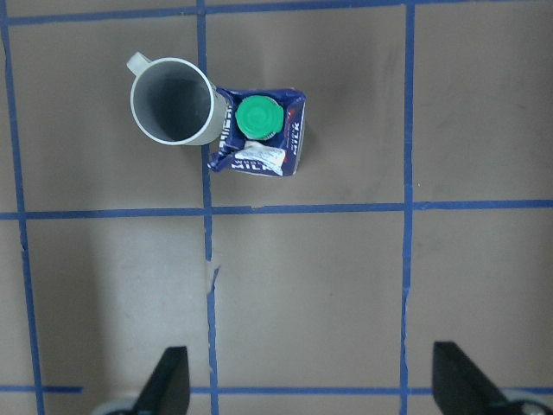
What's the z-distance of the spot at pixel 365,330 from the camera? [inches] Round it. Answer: 20 inches
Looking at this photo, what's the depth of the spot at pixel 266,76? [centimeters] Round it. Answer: 47 centimeters
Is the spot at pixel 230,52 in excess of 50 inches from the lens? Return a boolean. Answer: false
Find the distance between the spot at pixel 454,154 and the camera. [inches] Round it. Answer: 19 inches
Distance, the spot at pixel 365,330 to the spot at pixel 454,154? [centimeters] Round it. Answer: 24 centimeters
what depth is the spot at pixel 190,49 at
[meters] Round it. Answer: 0.48 meters
